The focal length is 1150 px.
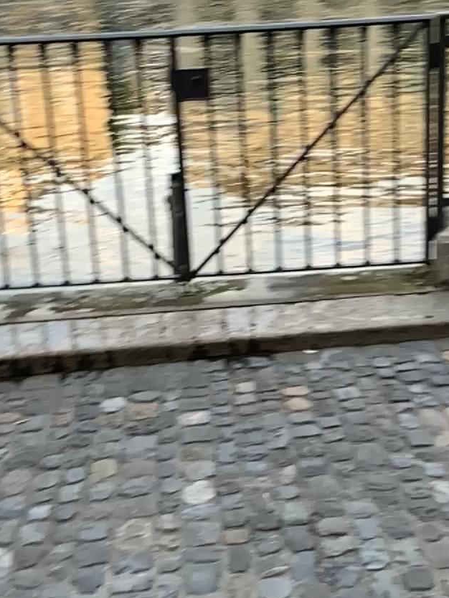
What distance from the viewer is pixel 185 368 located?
404cm

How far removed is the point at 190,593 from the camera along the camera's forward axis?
2.64m

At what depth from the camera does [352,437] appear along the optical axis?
11.1ft

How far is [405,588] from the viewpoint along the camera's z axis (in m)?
2.59

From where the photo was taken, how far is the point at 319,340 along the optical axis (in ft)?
13.6

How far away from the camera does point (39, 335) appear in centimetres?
424

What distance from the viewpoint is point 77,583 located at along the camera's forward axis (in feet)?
8.94

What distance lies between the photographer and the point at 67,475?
3.28m

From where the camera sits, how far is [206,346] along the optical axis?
4.14 metres
